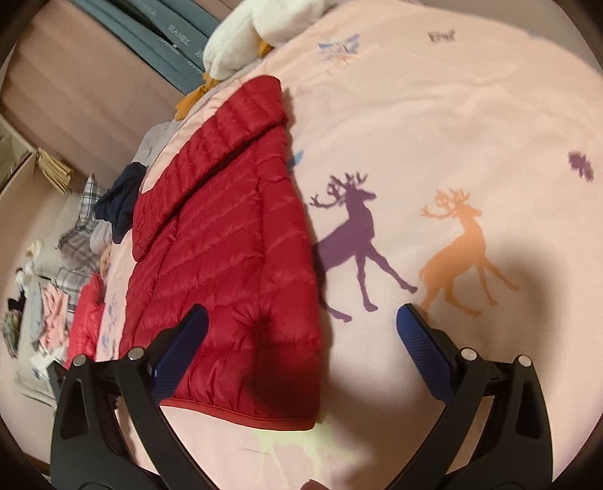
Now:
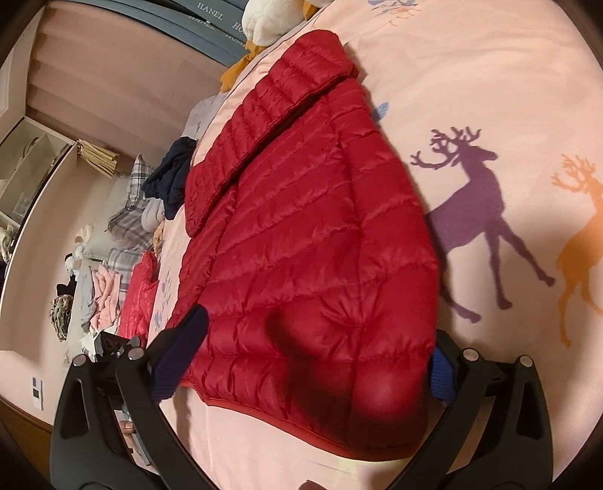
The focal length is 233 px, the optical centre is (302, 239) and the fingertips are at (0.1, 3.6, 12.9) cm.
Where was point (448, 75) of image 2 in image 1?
[357, 125]
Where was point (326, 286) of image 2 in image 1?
[237, 298]
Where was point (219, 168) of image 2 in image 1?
[165, 199]
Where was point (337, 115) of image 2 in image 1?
[259, 162]
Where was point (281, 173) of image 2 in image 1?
[212, 209]
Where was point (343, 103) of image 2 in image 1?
[266, 151]
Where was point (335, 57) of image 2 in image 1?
[270, 106]
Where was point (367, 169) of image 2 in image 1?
[273, 210]
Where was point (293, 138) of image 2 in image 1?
[225, 179]
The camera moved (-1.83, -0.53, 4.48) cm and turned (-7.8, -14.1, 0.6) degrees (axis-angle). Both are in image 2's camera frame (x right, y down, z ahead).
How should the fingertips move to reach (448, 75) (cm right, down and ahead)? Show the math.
In image 1: (357, 125)
Lens distortion: too large to triangulate
Depth ≈ 11.9 cm
Right of the camera ≈ 11.4 cm
Down from the camera ≈ -12.8 cm
From the fingertips = (right, down, depth) − fingertips = (11.4, -12.8, 11.9) − (0.1, 3.6, 12.9) = (11.3, -16.4, -1.0) cm
Between the fingers? no
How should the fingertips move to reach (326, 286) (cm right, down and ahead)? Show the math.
In image 1: (237, 298)
Lens distortion: too large to triangulate
Depth ≈ 11.3 cm
Right of the camera = (x − centre x) × depth ÷ focal length = (326 − 302) × 11.3 ÷ 233 = 1.2 cm
Down from the camera = (y − centre y) × depth ÷ focal length = (286 − 239) × 11.3 ÷ 233 = 2.3 cm
From the fingertips = (right, down, depth) − fingertips = (1.2, 2.3, 11.3) − (0.1, 3.6, 12.9) = (1.1, -1.3, -1.6) cm
Between the fingers? maybe
